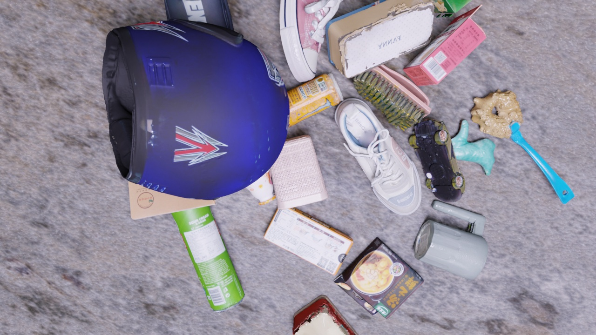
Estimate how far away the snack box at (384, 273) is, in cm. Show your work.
Opposite edges: (355, 258), (402, 303)
True size parallel to the image plane: about 12.4 cm
Apparent size = sqrt((402 - 355)^2 + (303 - 258)^2) = 65 px
Focal length: about 430 px
Depth = focal length * true size / apparent size = 430 * 12.4 / 65 = 82.0 cm
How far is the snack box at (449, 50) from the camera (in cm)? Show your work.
Opposite edges: (407, 75), (481, 5)
True size parallel to the image plane: about 16.6 cm
Apparent size = sqrt((481 - 407)^2 + (75 - 5)^2) = 102 px
Depth = focal length * true size / apparent size = 430 * 16.6 / 102 = 70.0 cm
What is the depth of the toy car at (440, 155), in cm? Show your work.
Opposite edges: (422, 120), (455, 201)
True size parallel to the image plane: about 15.7 cm
Apparent size = sqrt((455 - 422)^2 + (201 - 120)^2) = 87 px
Depth = focal length * true size / apparent size = 430 * 15.7 / 87 = 77.6 cm
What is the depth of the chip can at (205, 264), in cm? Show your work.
Opposite edges: (190, 209), (231, 307)
True size parallel to the image plane: about 19.6 cm
Apparent size = sqrt((231 - 190)^2 + (307 - 209)^2) = 106 px
Depth = focal length * true size / apparent size = 430 * 19.6 / 106 = 79.5 cm
